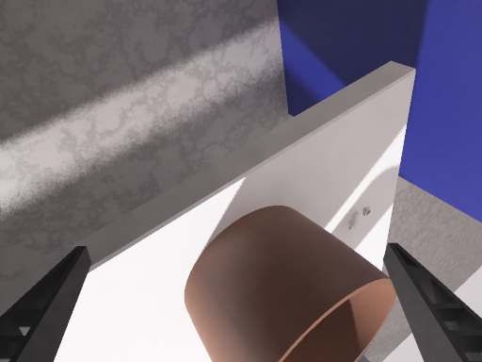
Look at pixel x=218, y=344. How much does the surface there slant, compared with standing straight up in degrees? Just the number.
3
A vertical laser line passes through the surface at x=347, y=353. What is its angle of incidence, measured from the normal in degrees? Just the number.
90
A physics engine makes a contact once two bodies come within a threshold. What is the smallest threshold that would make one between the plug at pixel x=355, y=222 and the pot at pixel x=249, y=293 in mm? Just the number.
66
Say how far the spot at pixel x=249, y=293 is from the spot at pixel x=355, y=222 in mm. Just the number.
195
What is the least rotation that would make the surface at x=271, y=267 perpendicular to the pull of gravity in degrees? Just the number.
87
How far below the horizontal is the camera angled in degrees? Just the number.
42
